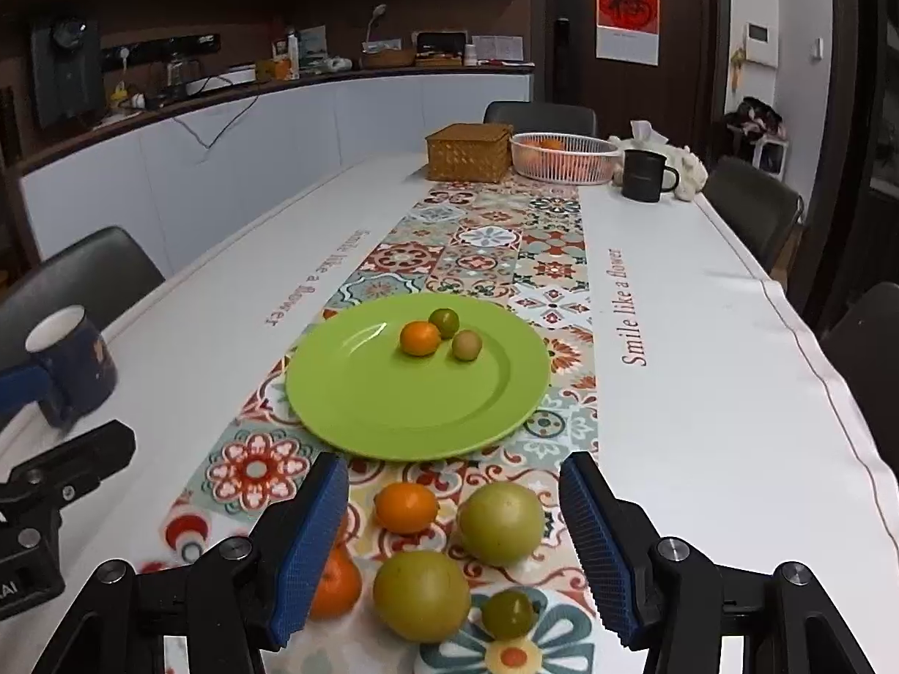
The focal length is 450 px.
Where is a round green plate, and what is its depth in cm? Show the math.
Position in the image: (379, 402)
Edge pixels: (286, 388), (549, 366)
Apparent size = sqrt((549 - 286)**2 + (388 - 366)**2) = 264 px
Physical size ~ 21.2 cm
Depth = focal length * physical size / apparent size = 450 * 21.2 / 264 = 36.1 cm
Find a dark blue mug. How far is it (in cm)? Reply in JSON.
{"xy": [70, 376], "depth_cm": 30.9}
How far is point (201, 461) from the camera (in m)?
0.301
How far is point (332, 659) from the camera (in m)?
0.189
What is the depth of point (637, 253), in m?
0.602
